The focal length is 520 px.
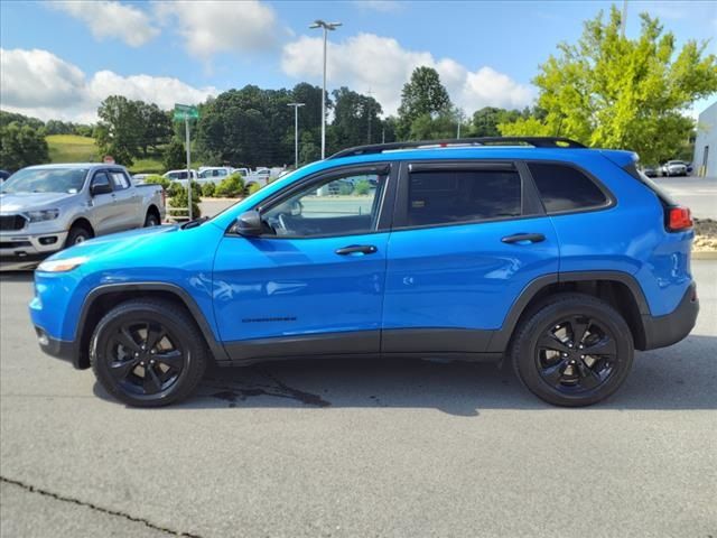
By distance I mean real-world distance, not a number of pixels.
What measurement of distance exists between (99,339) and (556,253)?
313 cm

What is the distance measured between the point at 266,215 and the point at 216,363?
4.19 ft

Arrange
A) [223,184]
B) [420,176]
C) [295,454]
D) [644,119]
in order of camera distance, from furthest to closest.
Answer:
1. [223,184]
2. [644,119]
3. [420,176]
4. [295,454]

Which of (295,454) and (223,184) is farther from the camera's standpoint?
(223,184)

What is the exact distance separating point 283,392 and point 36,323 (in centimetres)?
184

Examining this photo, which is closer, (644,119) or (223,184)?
(644,119)

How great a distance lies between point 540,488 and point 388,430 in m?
0.97

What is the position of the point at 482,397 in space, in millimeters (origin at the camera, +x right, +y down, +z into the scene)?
(891, 923, 3752)

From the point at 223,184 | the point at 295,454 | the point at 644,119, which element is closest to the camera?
the point at 295,454

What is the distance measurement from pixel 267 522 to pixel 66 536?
2.96 feet

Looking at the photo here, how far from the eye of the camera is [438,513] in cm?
247

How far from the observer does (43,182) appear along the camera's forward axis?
9.51m

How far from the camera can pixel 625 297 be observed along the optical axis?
3.59 metres

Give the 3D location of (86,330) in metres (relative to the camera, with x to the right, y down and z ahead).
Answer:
(-1.91, 0.43, 3.67)

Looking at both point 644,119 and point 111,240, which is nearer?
point 111,240

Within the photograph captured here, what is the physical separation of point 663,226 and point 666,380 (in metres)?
1.32

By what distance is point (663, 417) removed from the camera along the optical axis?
3.44 metres

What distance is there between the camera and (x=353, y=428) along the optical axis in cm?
332

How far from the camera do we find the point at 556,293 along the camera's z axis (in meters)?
3.58

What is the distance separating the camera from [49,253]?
8.49m

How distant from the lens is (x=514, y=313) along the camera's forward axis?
3.47 m

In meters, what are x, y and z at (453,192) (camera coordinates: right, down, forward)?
(0.64, -0.52, 3.55)

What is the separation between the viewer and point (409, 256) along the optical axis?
3402 millimetres
